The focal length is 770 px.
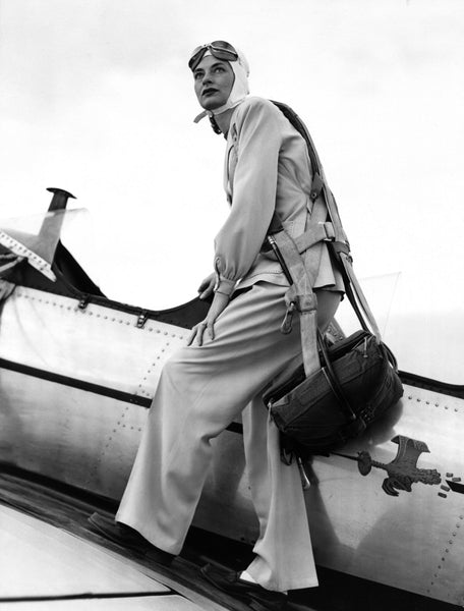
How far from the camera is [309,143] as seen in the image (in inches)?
117

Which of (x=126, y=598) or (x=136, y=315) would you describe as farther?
(x=136, y=315)

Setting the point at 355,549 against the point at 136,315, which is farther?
the point at 136,315

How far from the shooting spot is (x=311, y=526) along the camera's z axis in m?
2.87

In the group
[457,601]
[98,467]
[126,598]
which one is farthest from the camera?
[98,467]

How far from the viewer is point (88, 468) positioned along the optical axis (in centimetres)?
321

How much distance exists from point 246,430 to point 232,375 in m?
0.27

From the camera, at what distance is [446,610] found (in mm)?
2699

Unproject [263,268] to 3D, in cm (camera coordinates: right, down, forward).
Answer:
(11, -14, 282)

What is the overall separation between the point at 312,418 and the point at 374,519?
54 centimetres

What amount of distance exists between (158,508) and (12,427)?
100 cm

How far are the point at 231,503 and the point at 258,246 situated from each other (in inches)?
39.9

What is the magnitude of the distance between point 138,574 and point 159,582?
69 mm

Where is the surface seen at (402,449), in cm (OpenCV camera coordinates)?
(63, 53, 283)

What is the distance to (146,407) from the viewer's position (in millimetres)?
3156

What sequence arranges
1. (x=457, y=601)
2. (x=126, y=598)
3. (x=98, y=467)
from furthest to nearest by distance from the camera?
(x=98, y=467)
(x=457, y=601)
(x=126, y=598)

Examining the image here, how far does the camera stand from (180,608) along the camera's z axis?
2.23 m

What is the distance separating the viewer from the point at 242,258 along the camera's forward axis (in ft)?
9.05

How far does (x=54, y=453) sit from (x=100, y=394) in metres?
0.34

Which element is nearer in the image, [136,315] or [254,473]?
[254,473]

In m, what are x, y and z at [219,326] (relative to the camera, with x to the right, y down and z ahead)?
(-0.05, 0.07, 2.75)

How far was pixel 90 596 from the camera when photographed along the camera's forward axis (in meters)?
2.03

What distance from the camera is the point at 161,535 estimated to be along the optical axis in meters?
2.63
